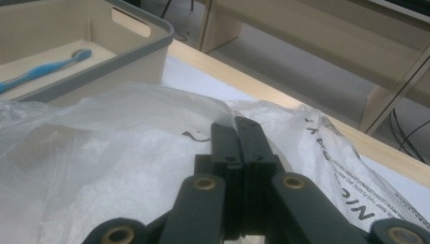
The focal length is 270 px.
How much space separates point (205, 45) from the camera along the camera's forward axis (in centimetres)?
193.2

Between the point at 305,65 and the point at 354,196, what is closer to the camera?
the point at 354,196

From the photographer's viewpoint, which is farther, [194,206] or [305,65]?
[305,65]

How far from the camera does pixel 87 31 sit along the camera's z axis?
45.5cm

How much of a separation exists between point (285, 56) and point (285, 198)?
2.370 m

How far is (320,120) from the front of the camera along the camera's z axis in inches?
12.03

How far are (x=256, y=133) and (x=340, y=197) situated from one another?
0.200 m

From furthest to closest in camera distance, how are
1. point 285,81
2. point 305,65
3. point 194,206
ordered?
point 305,65 → point 285,81 → point 194,206

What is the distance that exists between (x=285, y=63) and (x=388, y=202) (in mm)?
2047

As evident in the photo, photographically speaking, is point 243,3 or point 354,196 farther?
point 243,3

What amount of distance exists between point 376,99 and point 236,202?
1.972 metres

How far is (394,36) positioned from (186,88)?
4.393 feet

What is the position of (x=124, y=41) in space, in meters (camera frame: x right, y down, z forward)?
(-0.150, -0.133, 0.439)

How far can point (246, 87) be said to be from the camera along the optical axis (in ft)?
1.675

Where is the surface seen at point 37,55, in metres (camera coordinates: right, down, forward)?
(-0.271, -0.102, 0.401)

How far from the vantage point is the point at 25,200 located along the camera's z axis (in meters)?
0.241

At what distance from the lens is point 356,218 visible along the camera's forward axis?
0.252 metres

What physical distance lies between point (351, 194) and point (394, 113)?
1.964 m

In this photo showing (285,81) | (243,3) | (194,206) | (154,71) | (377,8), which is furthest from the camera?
(285,81)

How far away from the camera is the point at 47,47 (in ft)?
1.358

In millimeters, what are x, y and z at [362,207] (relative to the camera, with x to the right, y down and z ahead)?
(142, 82, 259)

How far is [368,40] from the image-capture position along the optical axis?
1.392 m

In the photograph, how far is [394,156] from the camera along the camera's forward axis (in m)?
0.455
